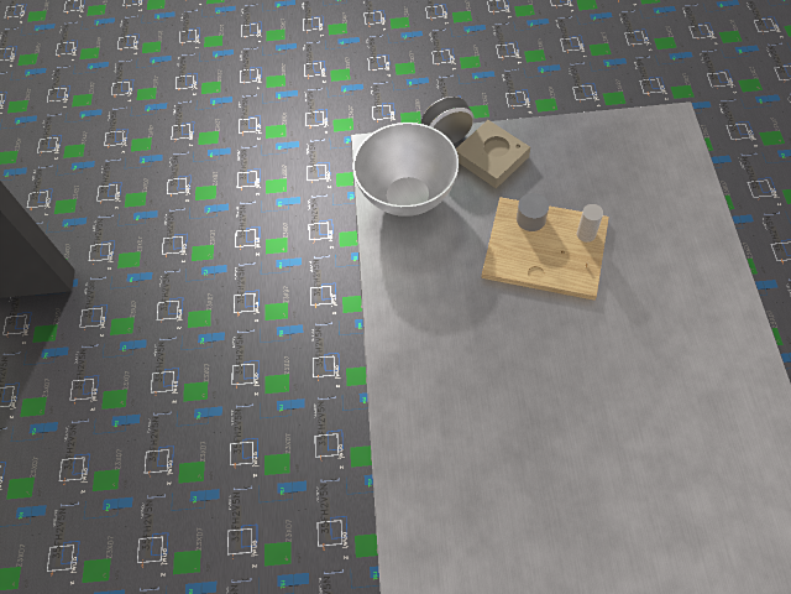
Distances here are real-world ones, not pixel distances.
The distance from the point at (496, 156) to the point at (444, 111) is 4.5 inches.
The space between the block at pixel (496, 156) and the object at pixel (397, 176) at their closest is 1.7 inches.
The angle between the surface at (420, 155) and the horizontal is 55°.
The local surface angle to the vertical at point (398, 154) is 34°.
